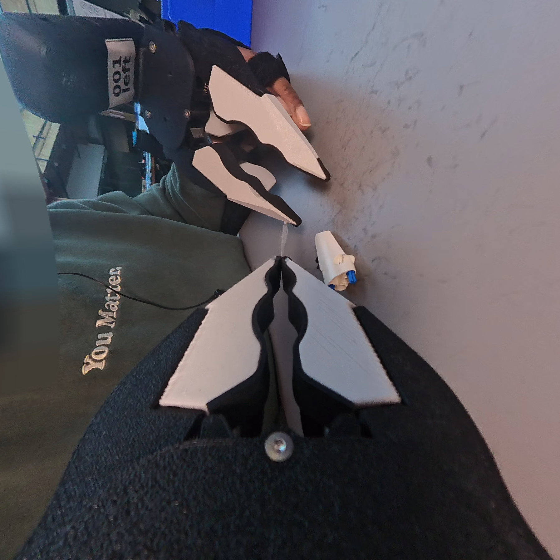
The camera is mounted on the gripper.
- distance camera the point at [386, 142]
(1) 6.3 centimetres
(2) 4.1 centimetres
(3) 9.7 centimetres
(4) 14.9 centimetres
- 4
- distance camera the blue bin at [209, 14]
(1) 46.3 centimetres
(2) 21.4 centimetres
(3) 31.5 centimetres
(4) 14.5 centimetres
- 3
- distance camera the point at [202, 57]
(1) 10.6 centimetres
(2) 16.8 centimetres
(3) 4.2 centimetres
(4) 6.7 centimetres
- 2
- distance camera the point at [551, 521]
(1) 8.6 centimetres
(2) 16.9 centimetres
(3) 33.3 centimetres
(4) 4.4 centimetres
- 1
